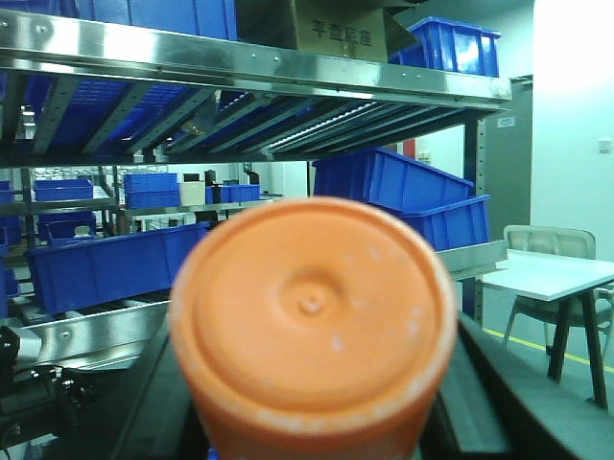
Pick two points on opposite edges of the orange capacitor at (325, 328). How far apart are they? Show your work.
Actual size ≈ 4.7 cm
Edges: (170, 328), (456, 328)
Size in pixels = 456 − 170 = 286 px
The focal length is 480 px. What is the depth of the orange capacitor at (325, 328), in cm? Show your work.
Distance = focal length × actual size / size in pixels = 480 × 4.7 / 286 = 7.9 cm
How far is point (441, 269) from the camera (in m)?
0.083
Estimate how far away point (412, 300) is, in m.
0.078
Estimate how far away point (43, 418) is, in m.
0.478
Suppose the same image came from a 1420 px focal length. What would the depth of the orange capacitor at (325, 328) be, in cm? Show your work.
Distance = focal length × actual size / size in pixels = 1420 × 4.7 / 286 = 23.3 cm
